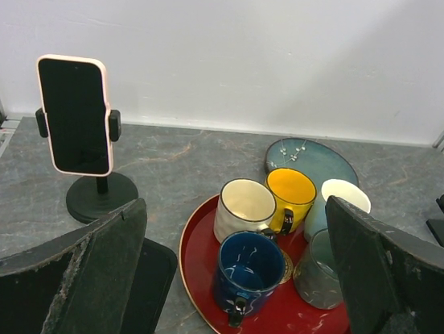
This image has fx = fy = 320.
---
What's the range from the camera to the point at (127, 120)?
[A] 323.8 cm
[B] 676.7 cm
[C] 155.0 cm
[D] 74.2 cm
D
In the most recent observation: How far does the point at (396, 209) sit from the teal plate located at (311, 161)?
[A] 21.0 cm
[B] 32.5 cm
A
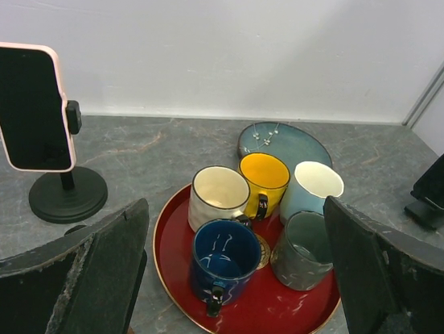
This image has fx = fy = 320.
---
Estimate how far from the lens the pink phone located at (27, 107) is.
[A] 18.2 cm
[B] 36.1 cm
B
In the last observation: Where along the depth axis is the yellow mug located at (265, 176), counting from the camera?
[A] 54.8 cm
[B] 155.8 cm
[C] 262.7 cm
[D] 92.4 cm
A
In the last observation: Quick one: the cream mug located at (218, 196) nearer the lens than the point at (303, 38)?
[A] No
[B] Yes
B
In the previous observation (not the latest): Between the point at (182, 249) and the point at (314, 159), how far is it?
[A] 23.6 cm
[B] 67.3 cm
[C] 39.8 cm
C
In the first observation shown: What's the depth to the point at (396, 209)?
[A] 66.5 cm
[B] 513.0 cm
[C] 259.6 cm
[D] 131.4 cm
A
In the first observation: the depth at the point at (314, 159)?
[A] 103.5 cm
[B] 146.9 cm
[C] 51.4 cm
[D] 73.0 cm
D
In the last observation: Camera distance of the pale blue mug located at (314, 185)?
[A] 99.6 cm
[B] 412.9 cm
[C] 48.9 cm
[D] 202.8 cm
C
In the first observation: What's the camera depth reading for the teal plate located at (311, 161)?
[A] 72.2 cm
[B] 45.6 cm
A
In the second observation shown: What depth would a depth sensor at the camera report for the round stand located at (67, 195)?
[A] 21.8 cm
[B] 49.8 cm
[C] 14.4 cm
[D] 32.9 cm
B
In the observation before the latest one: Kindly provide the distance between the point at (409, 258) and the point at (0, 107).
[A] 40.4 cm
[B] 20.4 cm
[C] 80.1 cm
C
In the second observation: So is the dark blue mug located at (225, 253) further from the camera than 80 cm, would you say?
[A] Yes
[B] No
B
